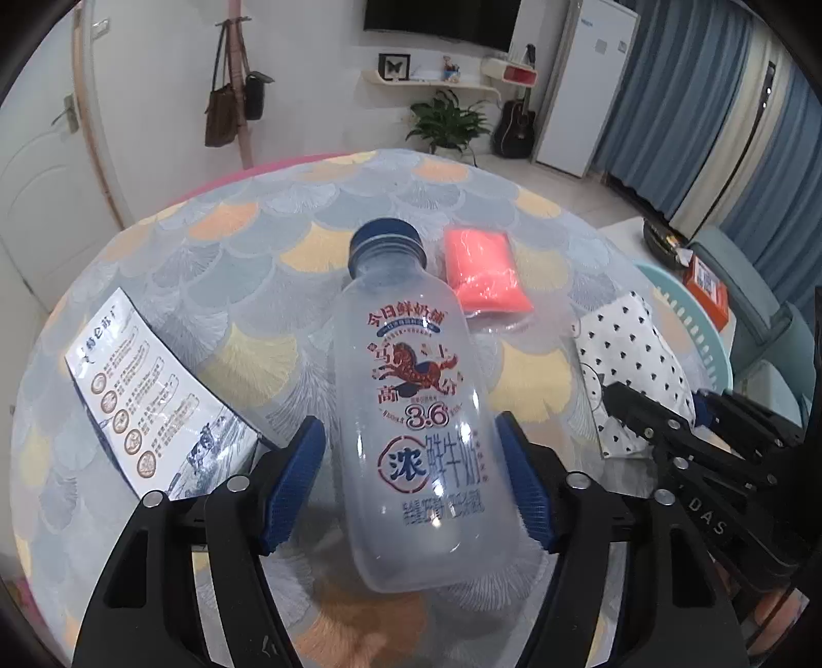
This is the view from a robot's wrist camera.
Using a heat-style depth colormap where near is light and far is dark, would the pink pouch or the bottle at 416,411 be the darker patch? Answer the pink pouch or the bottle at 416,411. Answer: The pink pouch.
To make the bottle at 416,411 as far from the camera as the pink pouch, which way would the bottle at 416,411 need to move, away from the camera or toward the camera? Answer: Away from the camera.
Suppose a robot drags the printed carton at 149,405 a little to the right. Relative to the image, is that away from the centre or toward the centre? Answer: Toward the centre.
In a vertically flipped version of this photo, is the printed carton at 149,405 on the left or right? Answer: Left.
